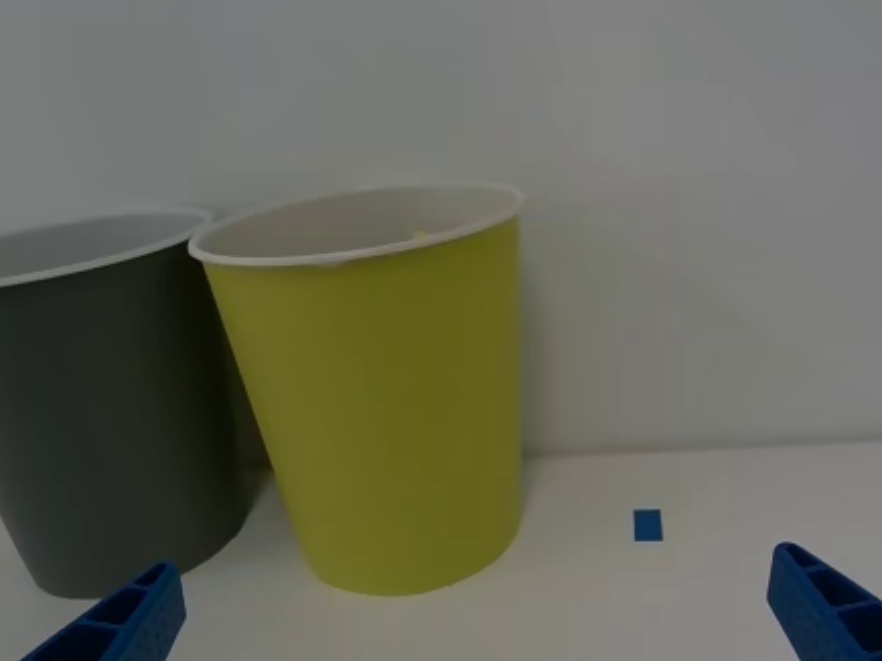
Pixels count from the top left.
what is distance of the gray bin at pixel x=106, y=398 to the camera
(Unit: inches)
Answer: 18.7 inches
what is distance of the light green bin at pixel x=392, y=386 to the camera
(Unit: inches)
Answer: 17.2 inches
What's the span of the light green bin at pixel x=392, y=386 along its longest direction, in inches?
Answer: 10.9 inches
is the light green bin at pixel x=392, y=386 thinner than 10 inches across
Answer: yes
